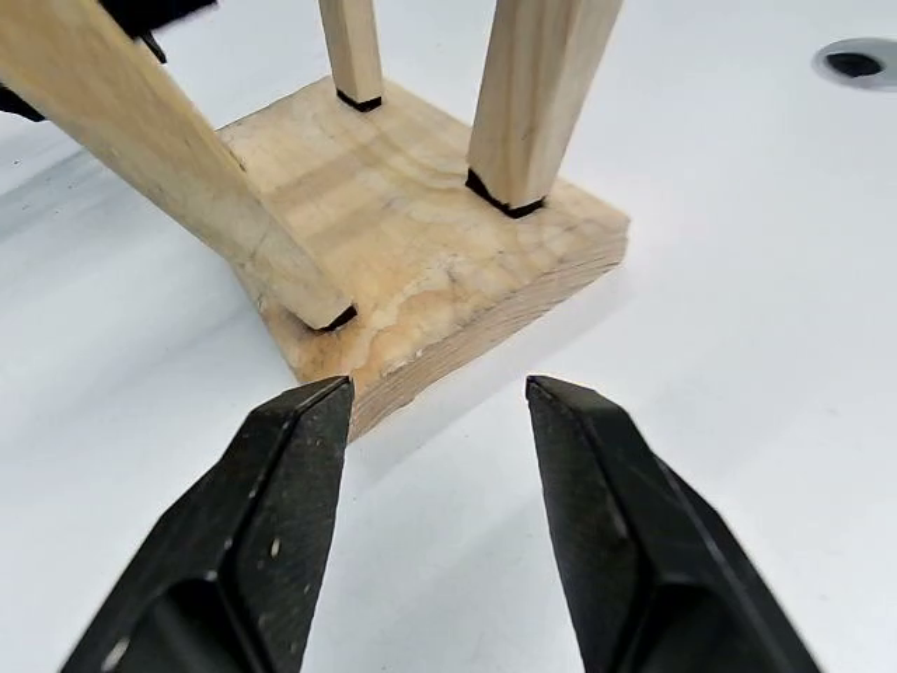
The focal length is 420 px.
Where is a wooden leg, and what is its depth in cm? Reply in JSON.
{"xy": [547, 42], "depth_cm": 12.7}
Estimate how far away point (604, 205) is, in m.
0.18
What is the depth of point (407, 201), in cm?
19.9
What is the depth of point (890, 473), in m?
0.12
